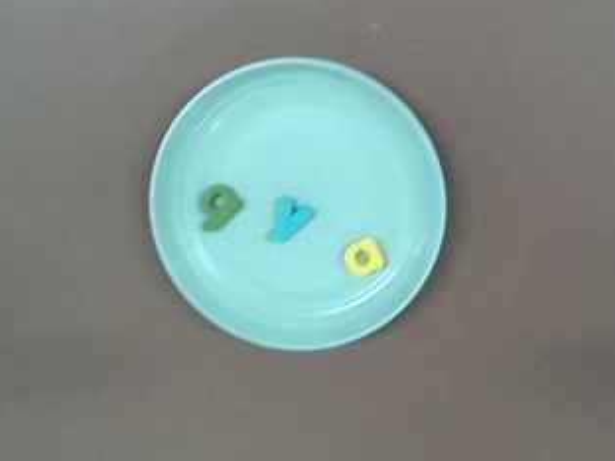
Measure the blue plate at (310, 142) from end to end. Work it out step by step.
Actual size ≈ 19.8 cm
Edges: (150, 203), (446, 203)
Apparent size = 446 - 150 = 296 px
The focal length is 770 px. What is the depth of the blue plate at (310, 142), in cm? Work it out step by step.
Distance from the camera = focal length * actual size / apparent size = 770 * 19.8 / 296 = 51.5 cm
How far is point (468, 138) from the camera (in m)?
0.52
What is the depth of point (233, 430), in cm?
56.8
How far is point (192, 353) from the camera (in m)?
0.56
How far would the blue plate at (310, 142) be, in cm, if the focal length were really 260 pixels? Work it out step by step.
Distance from the camera = focal length * actual size / apparent size = 260 * 19.8 / 296 = 17.4 cm
